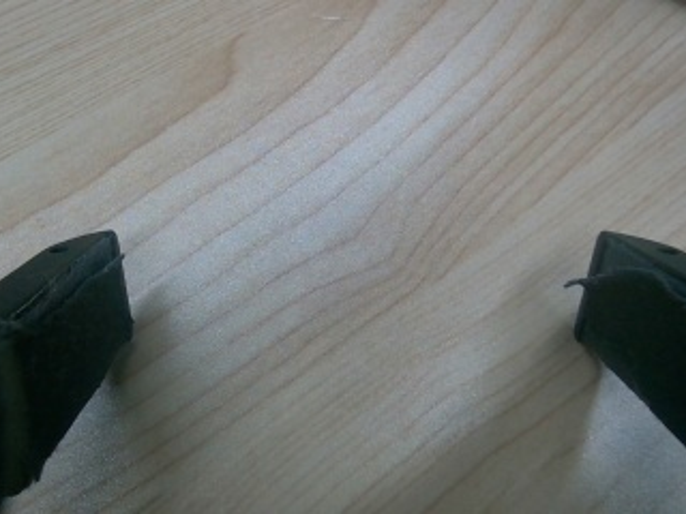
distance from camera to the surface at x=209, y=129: 12 centimetres
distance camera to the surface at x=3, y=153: 11 centimetres
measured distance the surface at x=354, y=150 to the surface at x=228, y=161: 3 centimetres
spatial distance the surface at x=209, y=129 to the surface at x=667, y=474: 12 centimetres
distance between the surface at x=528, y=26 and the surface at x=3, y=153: 15 centimetres
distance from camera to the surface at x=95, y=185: 11 centimetres
